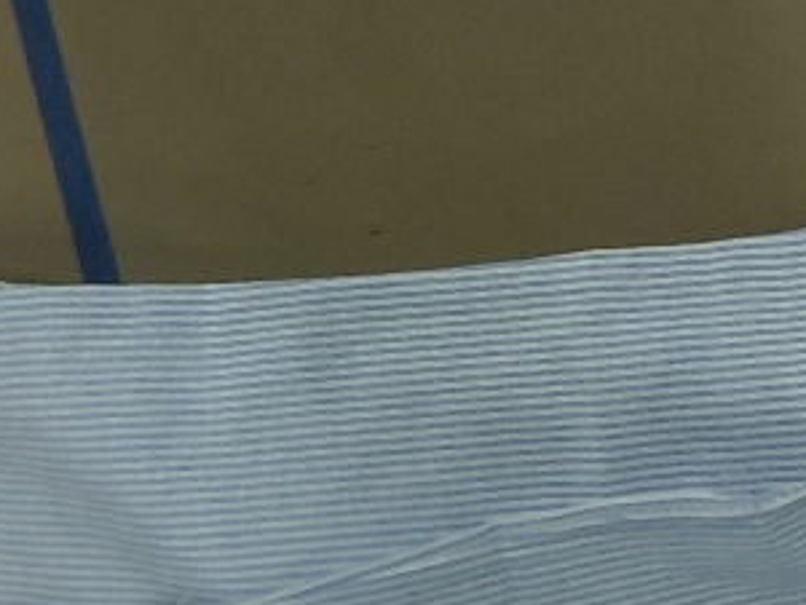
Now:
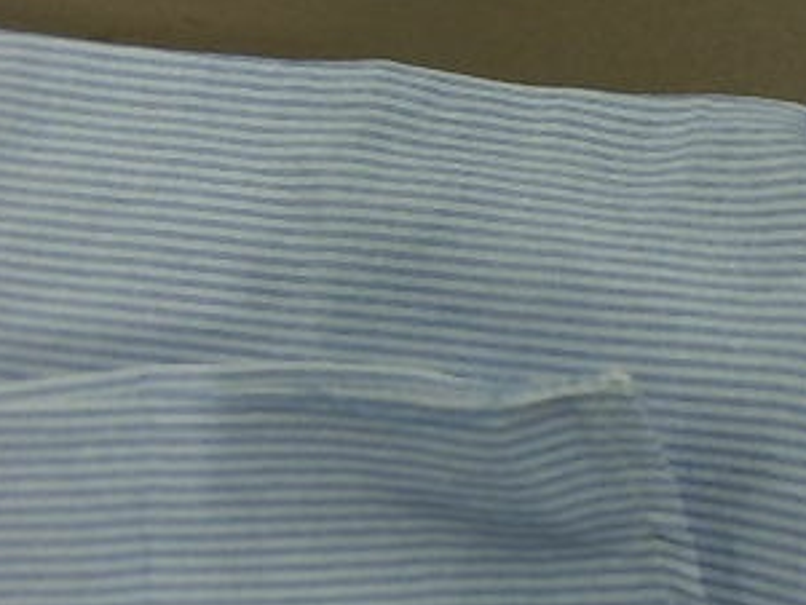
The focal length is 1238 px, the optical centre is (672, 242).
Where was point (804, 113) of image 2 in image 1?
moved
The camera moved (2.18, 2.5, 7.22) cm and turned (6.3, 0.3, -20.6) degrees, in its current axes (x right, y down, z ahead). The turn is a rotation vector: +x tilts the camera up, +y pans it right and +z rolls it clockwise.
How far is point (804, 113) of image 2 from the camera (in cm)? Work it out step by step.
Match in image 1: it moved, so can't triangulate
Estimated depth ≈ 20.9 cm
